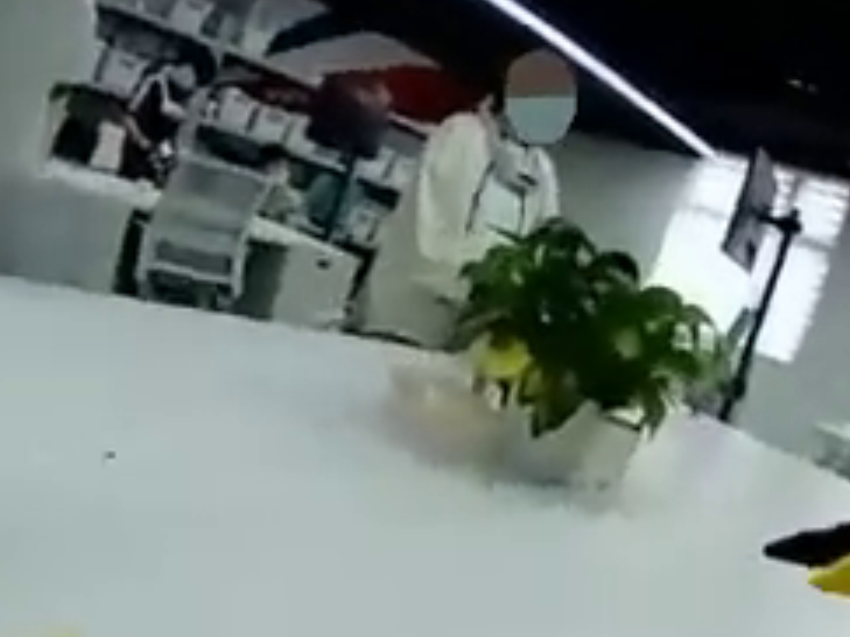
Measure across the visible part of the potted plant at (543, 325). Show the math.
Real span ≈ 32.8 cm
Opposite edges: (476, 261), (652, 431)
Span in pixels = √((652 - 476)² + (431 - 261)²) = 245 px
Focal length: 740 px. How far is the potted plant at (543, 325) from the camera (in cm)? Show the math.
Distance from the camera = focal length × real span / span in pixels = 740 × 32.8 / 245 = 99.1 cm
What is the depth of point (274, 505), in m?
0.600
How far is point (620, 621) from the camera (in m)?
0.609
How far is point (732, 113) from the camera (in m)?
5.299
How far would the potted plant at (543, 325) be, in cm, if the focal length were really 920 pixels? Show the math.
Distance from the camera = focal length × real span / span in pixels = 920 × 32.8 / 245 = 123.2 cm
